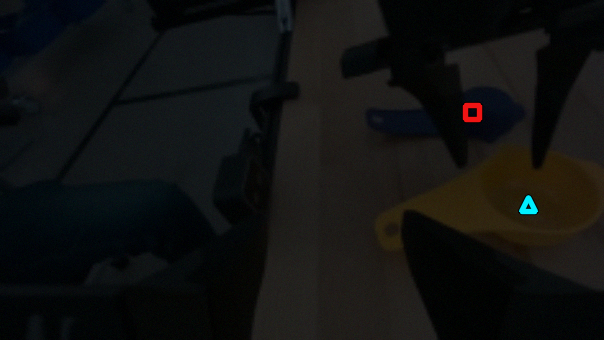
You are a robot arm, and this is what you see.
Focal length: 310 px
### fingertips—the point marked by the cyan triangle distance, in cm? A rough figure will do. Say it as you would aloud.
Eighteen centimetres

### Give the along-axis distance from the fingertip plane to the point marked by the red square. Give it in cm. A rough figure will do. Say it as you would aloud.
Sixteen centimetres

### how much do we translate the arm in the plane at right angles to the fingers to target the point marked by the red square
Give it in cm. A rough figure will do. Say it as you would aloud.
Right: thirteen centimetres / up: one centimetre

